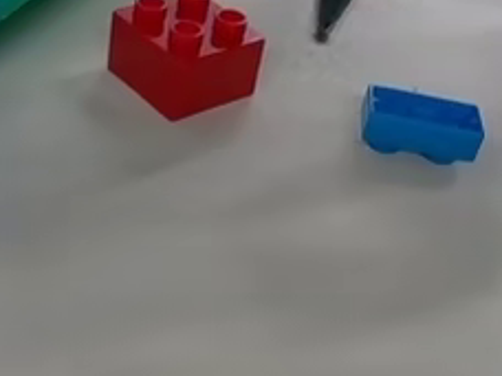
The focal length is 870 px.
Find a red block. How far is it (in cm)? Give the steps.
Position in the image: (190, 53)
Edges: (115, 72), (251, 29)
Apparent size = √((251 − 115)² + (72 − 29)²) = 143 px
True size ≈ 3.9 cm
Depth = focal length × true size ÷ apparent size = 870 × 3.9 ÷ 143 = 23.7 cm
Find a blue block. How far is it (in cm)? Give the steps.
Position in the image: (443, 130)
Edges: (363, 115), (482, 138)
Apparent size = √((482 − 363)² + (138 − 115)²) = 121 px
True size ≈ 3.1 cm
Depth = focal length × true size ÷ apparent size = 870 × 3.1 ÷ 121 = 22.3 cm
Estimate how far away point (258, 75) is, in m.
0.252
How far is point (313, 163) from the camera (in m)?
0.227
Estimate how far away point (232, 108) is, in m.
0.239
